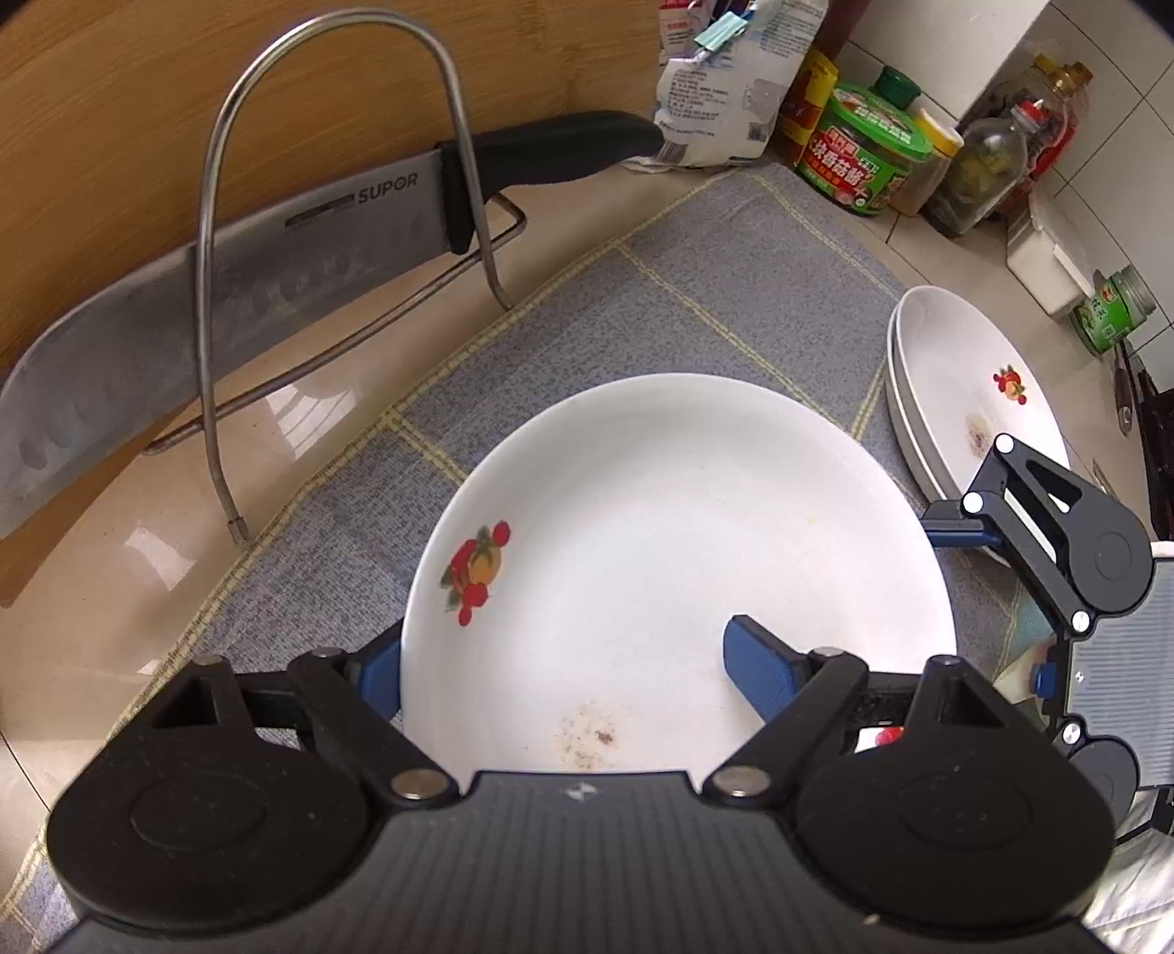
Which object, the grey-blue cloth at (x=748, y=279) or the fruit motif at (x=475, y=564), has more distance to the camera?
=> the grey-blue cloth
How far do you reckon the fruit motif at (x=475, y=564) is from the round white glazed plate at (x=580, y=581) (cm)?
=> 3.2cm
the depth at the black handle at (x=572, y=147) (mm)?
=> 176mm
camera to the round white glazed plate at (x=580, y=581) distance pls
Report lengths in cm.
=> 15.4cm
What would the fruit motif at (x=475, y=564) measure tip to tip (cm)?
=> 2.5cm
